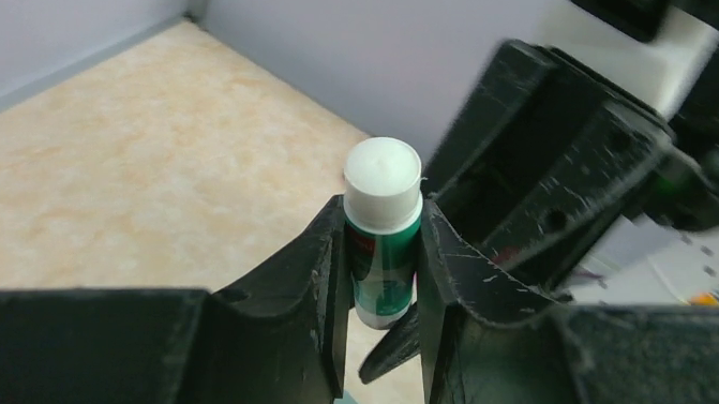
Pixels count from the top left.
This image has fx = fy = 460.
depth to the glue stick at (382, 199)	10.2cm
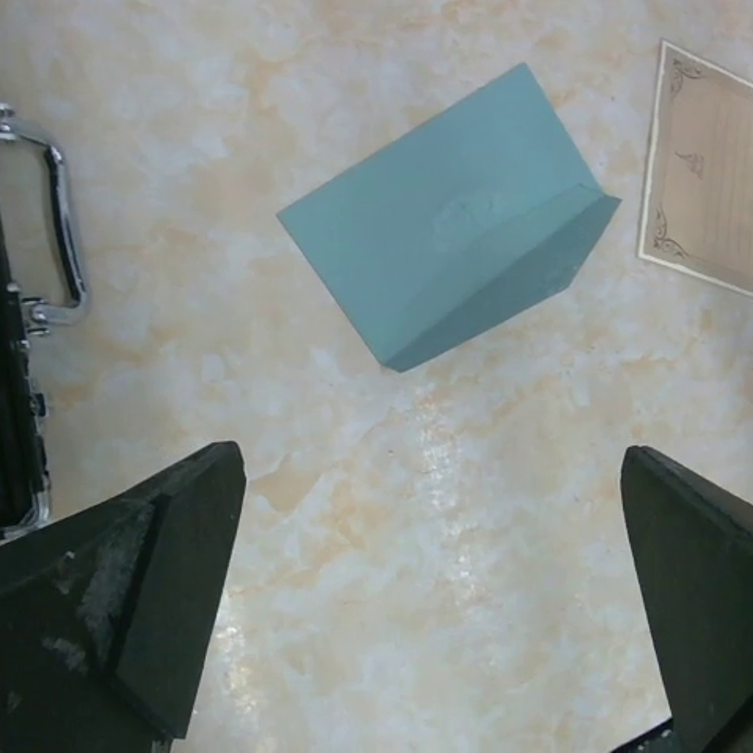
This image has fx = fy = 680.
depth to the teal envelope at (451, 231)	45.3cm
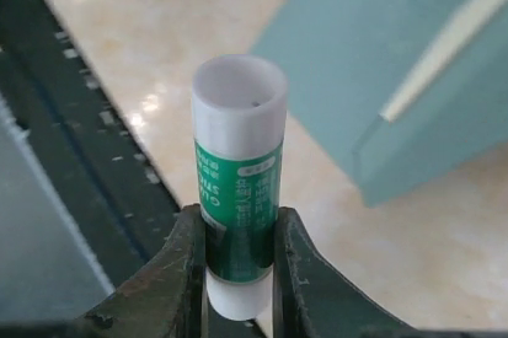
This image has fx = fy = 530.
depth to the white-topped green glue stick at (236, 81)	10.7cm
